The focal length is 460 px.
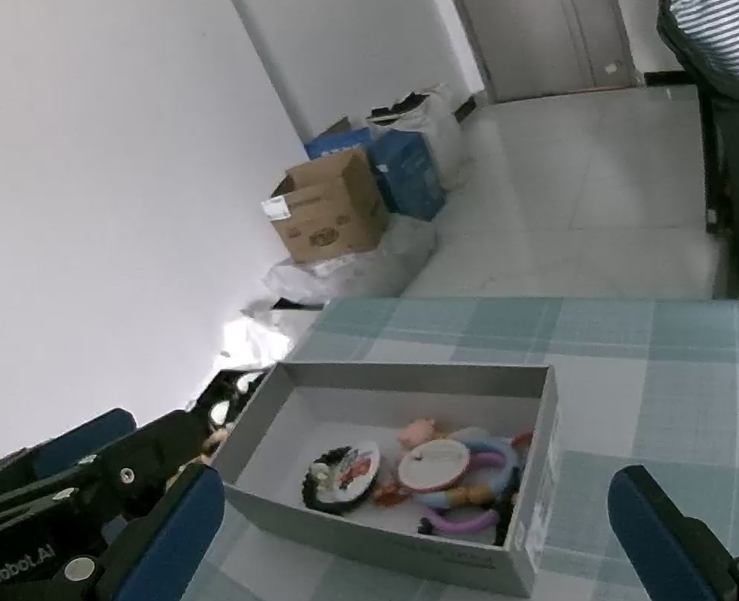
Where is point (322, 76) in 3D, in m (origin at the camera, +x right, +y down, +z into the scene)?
(-0.176, -0.770, 1.459)

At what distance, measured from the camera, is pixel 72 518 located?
3.64 inches

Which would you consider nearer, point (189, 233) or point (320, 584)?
point (320, 584)

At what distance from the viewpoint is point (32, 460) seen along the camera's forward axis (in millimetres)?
160

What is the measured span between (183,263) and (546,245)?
0.917m

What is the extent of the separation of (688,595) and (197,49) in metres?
1.340

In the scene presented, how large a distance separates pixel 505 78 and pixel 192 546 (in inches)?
102.08

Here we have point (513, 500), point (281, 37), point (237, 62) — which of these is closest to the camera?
point (513, 500)

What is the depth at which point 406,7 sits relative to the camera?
1838 millimetres

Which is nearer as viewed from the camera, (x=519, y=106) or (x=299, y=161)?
(x=299, y=161)

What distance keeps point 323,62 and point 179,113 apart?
630 millimetres

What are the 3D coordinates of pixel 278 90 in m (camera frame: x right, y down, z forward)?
(-0.295, -0.654, 1.319)

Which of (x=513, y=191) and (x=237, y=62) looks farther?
(x=513, y=191)

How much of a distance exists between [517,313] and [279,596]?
25.8 cm

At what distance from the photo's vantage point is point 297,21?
1.347m

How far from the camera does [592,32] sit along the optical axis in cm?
181.5

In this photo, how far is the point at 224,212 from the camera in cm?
117.0

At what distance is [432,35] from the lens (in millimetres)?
2010

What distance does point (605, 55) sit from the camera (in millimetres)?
1851

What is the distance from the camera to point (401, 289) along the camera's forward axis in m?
1.197

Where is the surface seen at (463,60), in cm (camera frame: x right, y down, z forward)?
(47.5, -130.7, 222.5)

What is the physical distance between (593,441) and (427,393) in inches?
3.89

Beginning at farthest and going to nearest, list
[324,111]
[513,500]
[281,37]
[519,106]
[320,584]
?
1. [519,106]
2. [324,111]
3. [281,37]
4. [320,584]
5. [513,500]
